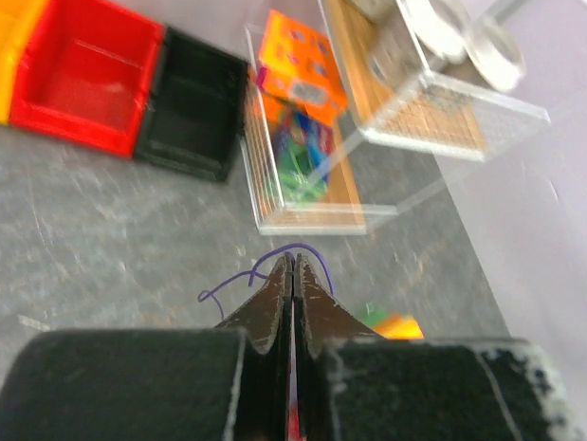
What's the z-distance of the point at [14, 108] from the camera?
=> 38.4 cm
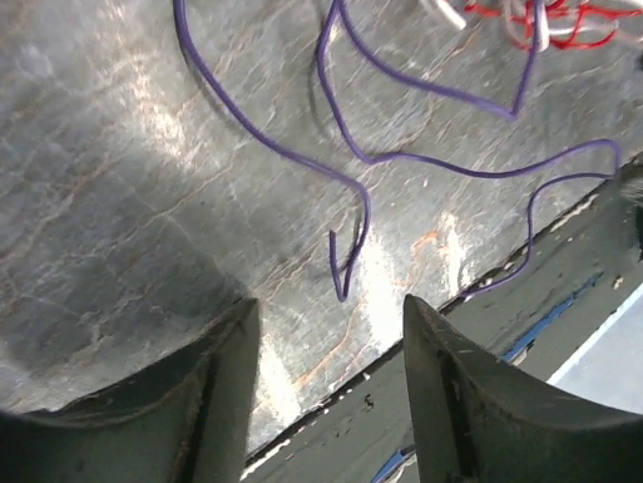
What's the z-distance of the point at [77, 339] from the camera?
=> 12.2 cm
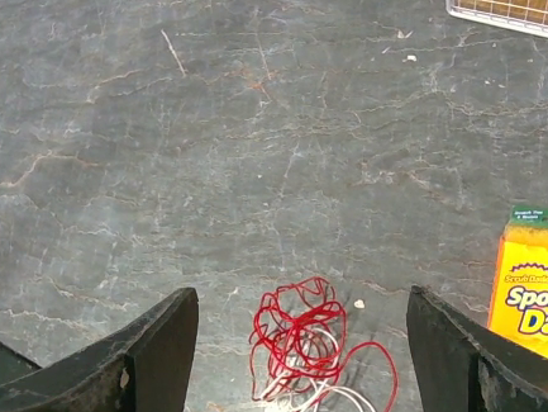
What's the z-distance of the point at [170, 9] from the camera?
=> 51.9 cm
